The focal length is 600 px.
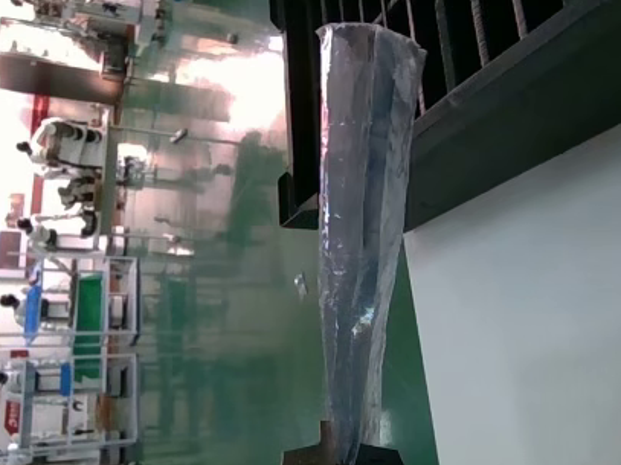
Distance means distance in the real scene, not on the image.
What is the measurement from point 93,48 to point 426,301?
6736 mm

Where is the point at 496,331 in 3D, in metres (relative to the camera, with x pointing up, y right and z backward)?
(-0.095, 0.179, -0.575)

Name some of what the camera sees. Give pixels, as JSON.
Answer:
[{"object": "packaging", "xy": [359, 241]}]

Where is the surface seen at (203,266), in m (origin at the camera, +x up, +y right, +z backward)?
(-0.239, -0.766, -4.321)

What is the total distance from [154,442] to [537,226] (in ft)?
17.57

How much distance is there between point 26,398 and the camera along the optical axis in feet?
19.06

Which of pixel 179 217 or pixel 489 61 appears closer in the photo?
pixel 489 61

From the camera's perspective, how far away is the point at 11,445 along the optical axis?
18.998ft

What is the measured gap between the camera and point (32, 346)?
19.890ft

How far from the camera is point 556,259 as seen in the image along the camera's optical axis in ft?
1.69

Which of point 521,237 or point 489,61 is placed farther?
point 521,237

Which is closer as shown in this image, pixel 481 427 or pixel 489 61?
pixel 489 61

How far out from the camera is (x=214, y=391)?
12.873 ft

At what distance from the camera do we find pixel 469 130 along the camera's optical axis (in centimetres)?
46.3

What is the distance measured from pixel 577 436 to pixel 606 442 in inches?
1.08

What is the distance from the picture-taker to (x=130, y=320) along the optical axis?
623.6 cm

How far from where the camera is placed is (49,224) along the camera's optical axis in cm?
616.5

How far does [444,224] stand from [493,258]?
8.7 centimetres
